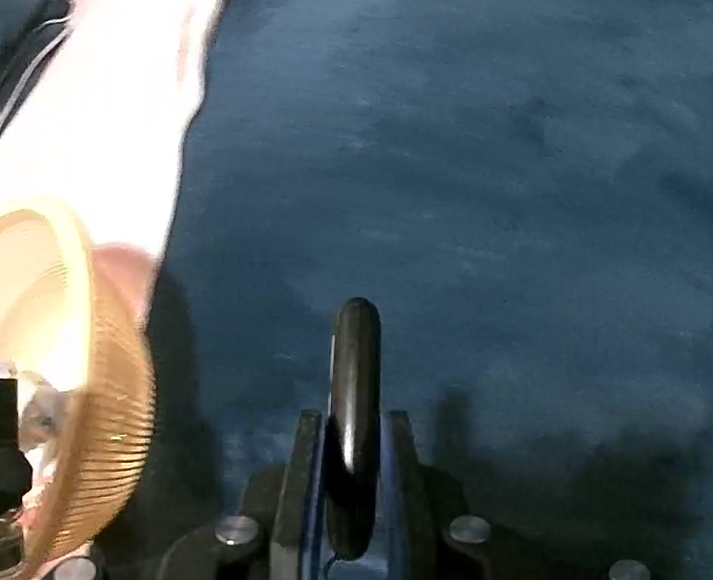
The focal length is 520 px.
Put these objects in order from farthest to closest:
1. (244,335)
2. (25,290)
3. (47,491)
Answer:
(25,290) → (244,335) → (47,491)

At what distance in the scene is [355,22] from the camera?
400mm

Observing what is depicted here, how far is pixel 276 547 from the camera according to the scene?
3.02 inches

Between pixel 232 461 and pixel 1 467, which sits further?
pixel 232 461

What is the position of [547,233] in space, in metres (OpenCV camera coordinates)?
(0.100, -0.030, 0.260)

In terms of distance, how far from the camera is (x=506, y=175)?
28.4cm

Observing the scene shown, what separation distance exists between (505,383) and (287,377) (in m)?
0.122

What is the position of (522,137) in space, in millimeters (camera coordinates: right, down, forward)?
(98, -91, 289)

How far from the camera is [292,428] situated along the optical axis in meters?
0.278

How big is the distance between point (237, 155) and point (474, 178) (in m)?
0.191

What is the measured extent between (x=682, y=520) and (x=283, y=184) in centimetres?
31.2

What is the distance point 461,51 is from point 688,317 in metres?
0.234

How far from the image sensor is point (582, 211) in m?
0.256

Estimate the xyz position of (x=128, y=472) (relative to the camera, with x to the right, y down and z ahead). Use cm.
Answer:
(-13.3, 10.6, 27.3)

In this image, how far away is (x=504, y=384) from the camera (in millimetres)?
240

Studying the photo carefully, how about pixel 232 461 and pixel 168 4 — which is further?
pixel 168 4

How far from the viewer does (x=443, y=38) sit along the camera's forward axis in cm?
34.9

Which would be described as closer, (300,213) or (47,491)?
(47,491)

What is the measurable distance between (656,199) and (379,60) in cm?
22.5

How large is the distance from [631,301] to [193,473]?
263mm

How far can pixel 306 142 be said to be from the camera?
36.2cm

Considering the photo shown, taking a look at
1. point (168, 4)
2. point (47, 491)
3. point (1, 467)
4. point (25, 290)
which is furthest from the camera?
point (168, 4)

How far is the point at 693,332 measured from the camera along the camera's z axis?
0.208 metres
